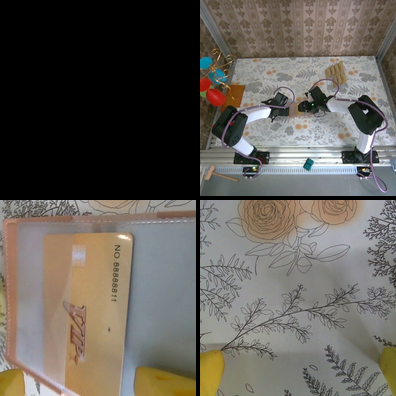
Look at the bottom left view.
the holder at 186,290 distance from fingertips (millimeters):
57
